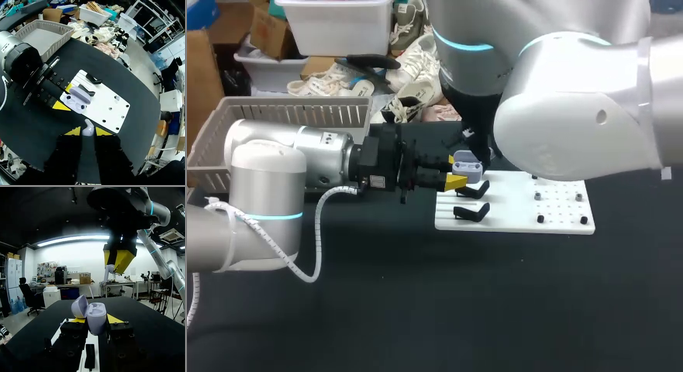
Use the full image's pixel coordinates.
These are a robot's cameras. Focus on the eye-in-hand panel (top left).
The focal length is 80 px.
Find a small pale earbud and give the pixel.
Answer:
(87, 128)

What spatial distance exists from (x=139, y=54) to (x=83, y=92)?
2.486m

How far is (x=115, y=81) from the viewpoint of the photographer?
0.399 meters

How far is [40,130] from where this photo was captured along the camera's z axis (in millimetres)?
247

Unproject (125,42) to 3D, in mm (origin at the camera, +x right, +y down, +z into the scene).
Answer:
(408, -607, 792)

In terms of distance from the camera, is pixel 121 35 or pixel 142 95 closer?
pixel 142 95

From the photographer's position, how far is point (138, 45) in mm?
2057

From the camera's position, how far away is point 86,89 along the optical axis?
317 mm

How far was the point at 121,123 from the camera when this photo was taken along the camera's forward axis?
348mm

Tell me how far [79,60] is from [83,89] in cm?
15.9

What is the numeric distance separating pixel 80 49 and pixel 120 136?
487 millimetres

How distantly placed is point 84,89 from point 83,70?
10.4cm

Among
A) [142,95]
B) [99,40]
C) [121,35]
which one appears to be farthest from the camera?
[121,35]

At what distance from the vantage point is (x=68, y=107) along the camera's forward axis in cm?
15.8

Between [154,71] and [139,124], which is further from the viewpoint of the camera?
[154,71]

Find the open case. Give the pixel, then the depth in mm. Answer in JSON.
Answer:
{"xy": [75, 98], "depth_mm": 158}

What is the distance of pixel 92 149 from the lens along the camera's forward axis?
0.288m

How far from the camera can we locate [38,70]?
139 millimetres

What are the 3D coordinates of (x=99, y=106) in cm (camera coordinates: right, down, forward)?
(2.8, 6.0, 33.4)
